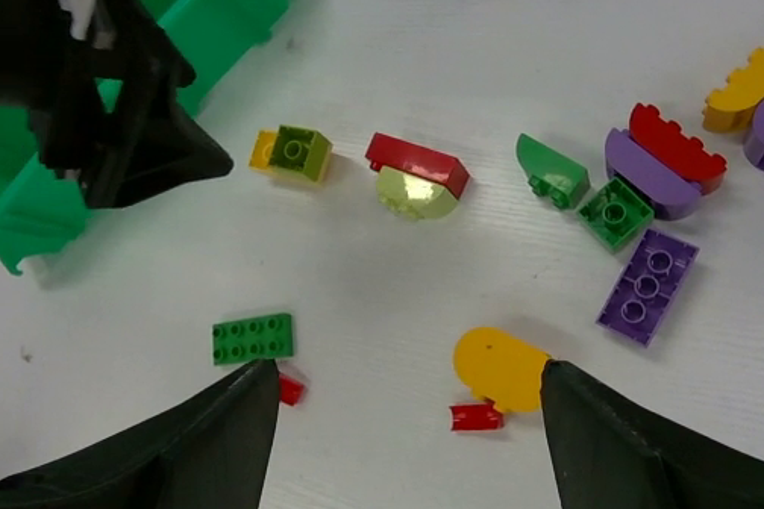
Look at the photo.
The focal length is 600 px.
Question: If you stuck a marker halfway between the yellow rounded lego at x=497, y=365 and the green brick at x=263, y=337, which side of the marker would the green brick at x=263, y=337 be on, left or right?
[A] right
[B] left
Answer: B

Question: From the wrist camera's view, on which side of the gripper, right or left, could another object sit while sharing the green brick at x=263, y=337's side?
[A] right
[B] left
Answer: B

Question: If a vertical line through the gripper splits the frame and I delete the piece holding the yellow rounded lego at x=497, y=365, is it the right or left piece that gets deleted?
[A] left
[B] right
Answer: B

